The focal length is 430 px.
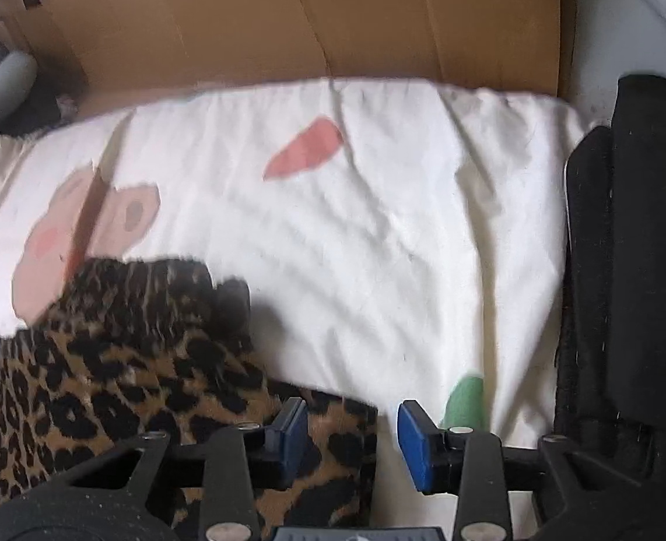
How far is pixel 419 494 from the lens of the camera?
16.4 cm

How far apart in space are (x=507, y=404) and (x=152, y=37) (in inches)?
22.26

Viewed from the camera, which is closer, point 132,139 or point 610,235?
point 610,235

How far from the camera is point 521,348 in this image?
0.190 metres

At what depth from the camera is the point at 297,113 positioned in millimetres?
370

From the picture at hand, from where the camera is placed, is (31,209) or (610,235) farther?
(31,209)

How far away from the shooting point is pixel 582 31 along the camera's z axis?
26.2 cm

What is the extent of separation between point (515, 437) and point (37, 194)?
1.761 feet

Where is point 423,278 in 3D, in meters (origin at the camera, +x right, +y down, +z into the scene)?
(0.050, 0.004, 0.237)

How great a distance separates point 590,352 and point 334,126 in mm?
257

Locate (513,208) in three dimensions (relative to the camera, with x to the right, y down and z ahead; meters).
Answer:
(0.108, -0.039, 0.243)

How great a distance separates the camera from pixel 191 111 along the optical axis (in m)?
0.434

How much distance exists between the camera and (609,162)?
227 mm

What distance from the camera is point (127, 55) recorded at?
0.517m

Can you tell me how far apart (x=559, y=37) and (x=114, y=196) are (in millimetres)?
410

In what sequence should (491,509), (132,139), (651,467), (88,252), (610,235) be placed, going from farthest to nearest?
(132,139)
(88,252)
(610,235)
(651,467)
(491,509)

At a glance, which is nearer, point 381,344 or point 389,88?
point 381,344

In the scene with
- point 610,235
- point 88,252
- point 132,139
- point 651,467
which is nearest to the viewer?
point 651,467

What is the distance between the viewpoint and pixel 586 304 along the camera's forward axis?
0.626 feet

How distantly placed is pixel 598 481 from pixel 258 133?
366 mm

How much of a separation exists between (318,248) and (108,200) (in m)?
0.240

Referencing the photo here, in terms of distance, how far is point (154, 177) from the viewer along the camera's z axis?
1.225ft

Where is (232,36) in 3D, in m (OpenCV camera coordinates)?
(-0.115, -0.259, 0.419)
